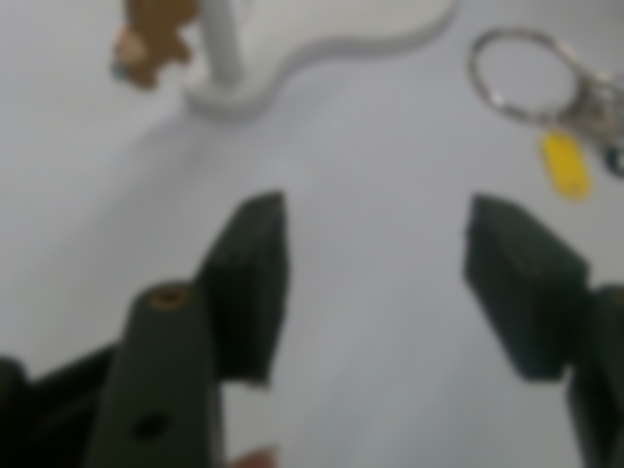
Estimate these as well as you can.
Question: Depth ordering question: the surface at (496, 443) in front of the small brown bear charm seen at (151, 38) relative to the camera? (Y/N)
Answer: Y

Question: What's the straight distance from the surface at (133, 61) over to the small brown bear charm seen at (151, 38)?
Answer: 0.015m

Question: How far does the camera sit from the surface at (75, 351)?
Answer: 0.205m

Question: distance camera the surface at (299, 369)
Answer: 0.201m

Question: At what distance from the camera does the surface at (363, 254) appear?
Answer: 0.226m

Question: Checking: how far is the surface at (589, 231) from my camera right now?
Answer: 0.233m

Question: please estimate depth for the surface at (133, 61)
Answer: 0.224m

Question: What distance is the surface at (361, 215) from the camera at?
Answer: 0.237m

